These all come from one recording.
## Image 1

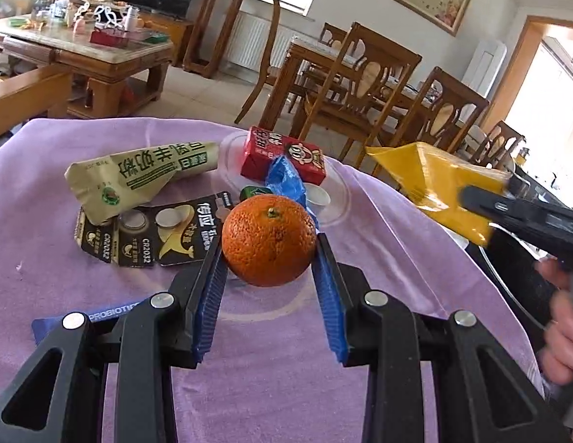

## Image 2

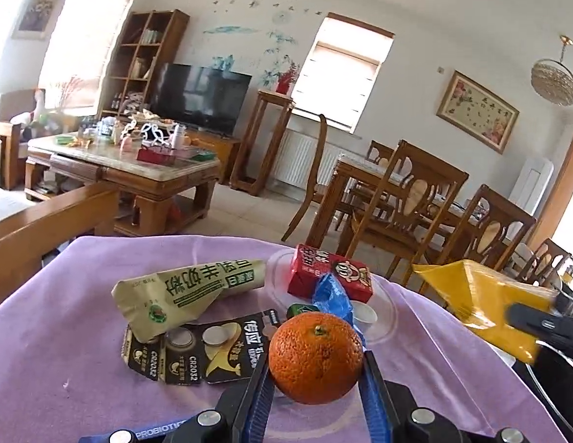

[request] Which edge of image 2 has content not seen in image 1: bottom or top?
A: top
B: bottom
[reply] A
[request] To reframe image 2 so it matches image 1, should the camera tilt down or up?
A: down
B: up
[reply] A
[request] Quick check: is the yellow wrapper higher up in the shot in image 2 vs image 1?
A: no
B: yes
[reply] A
